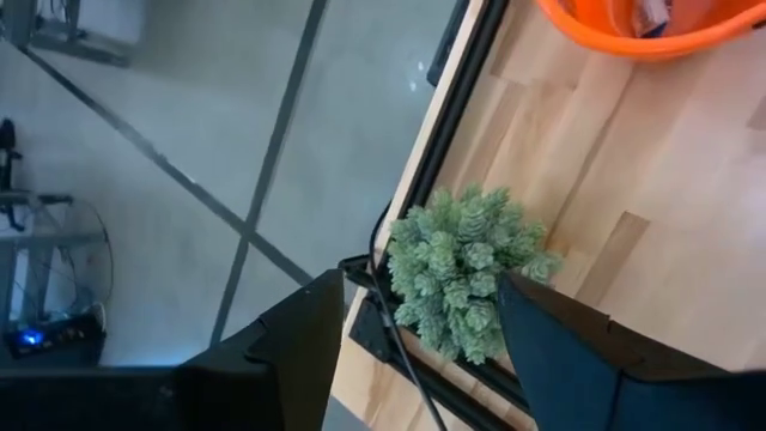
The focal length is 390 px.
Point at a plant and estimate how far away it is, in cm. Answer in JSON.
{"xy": [463, 240], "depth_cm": 30.8}
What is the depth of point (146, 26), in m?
2.23
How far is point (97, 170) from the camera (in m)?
2.68
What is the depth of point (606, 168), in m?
0.36
